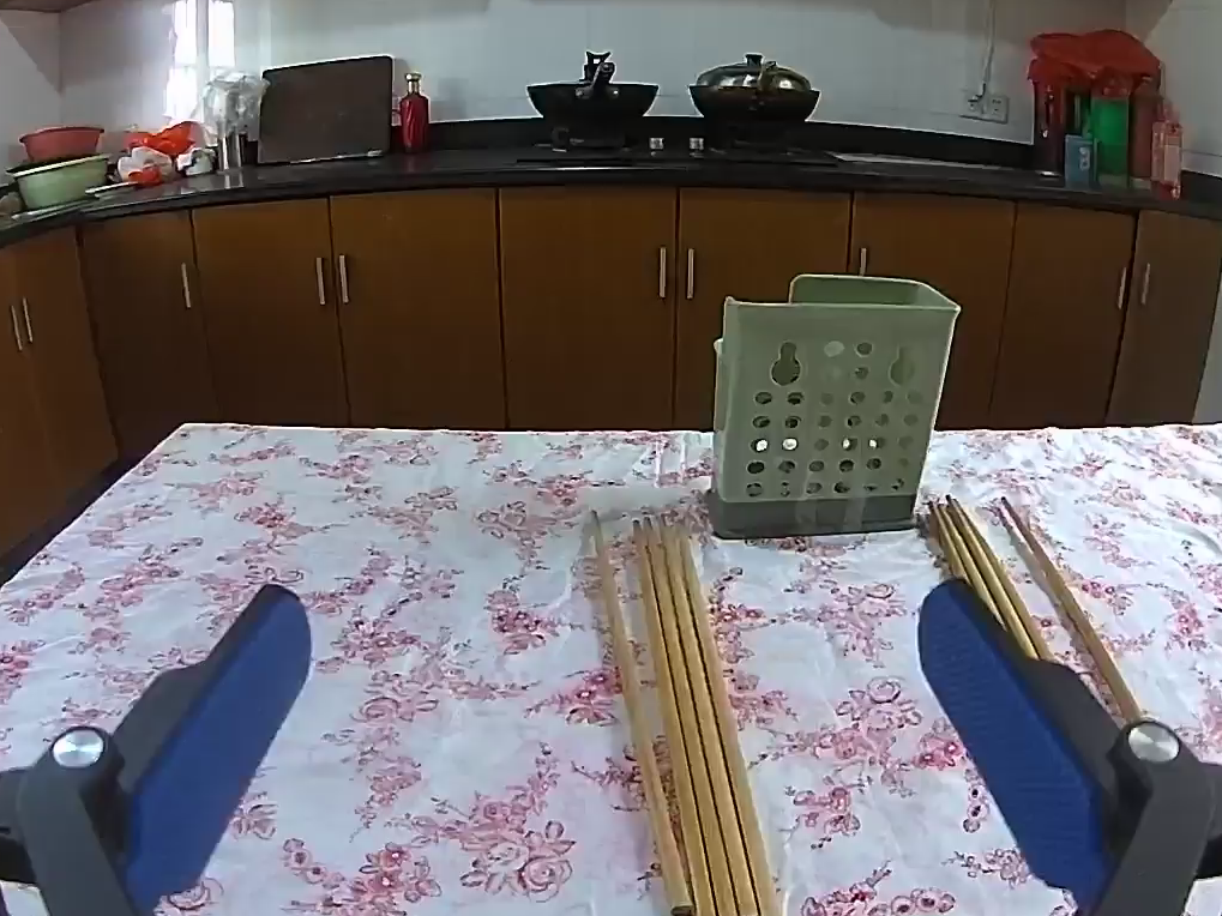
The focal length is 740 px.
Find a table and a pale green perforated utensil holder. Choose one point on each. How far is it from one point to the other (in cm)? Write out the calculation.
Table: at (408, 566), depth ≈ 37.5 cm
Pale green perforated utensil holder: at (834, 422), depth ≈ 38.6 cm
Gap in the image plane ≈ 24.1 cm
Depth gap = 38.6 - 37.5 = 1.1 cm
Total distance = √(gap in the image plane² + depth gap²) = √(24.1² + 1.1²) = 24.1 cm
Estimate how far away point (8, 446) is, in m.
1.22
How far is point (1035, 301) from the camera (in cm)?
150.4
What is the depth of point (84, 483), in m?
1.50
